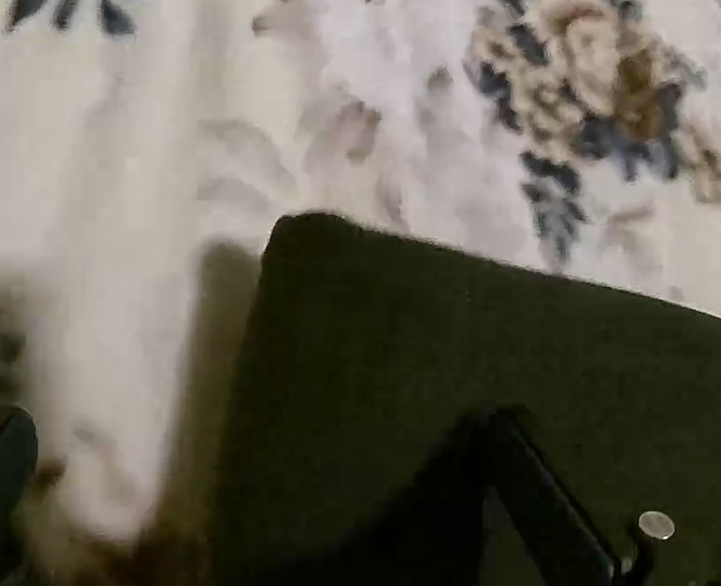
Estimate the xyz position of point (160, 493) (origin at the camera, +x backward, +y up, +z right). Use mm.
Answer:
(-130, -54, -50)

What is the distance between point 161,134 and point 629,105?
0.22 metres

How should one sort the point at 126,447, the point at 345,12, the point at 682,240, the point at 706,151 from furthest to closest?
the point at 706,151 → the point at 682,240 → the point at 345,12 → the point at 126,447

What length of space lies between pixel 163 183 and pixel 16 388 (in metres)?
0.07

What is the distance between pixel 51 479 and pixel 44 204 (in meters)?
0.08

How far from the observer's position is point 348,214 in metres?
0.17

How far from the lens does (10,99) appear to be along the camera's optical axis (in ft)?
0.43

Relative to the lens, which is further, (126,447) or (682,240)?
(682,240)

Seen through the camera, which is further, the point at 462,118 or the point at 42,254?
the point at 462,118

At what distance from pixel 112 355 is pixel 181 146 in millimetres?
64

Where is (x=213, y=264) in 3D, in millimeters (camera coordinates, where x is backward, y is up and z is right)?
(-147, 8, -40)

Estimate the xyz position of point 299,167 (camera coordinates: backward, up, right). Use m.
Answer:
(-0.162, 0.038, -0.018)

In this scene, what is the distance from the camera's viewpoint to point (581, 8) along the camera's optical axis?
25.0cm

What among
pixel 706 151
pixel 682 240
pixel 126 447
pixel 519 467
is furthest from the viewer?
pixel 706 151

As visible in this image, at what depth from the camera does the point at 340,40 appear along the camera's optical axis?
0.18 meters

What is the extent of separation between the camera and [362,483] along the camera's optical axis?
0.12 meters

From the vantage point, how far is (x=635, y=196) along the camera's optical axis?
0.22m

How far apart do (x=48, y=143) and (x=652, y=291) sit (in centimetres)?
23.3

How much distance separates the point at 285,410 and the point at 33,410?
0.220 ft

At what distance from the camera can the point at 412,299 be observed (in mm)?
125

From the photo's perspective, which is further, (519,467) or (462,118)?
(462,118)

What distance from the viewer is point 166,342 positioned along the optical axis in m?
0.14

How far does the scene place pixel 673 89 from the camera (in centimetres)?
26.6
